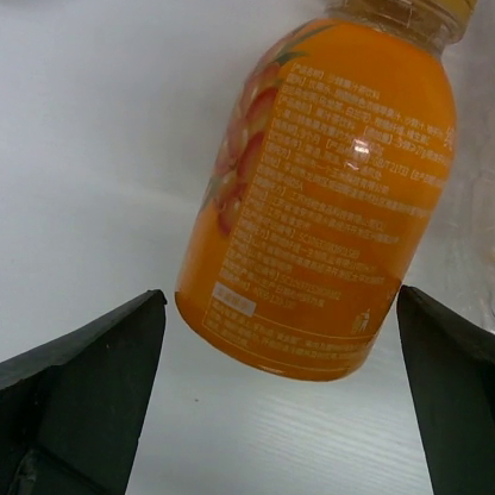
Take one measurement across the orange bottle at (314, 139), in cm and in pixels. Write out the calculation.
Real span ≈ 5.6 cm
Edge pixels: (232, 111), (443, 184)
Apparent span = √((443 - 232)² + (184 - 111)²) = 223 px
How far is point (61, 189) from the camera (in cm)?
19.5
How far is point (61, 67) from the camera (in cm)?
17.3
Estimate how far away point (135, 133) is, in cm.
17.9
